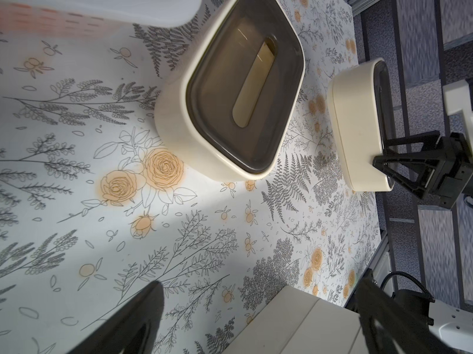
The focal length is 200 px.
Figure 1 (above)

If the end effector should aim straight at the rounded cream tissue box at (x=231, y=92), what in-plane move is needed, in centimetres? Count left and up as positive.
2.4, 7.0
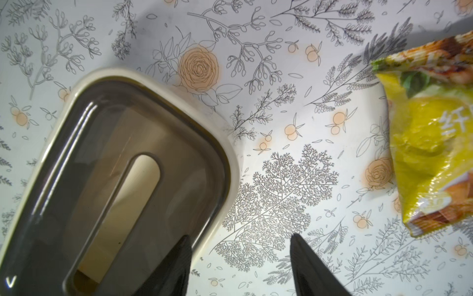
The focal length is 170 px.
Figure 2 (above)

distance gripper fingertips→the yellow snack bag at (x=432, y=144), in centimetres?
15.7
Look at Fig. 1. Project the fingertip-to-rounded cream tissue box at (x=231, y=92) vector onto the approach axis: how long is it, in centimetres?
13.4
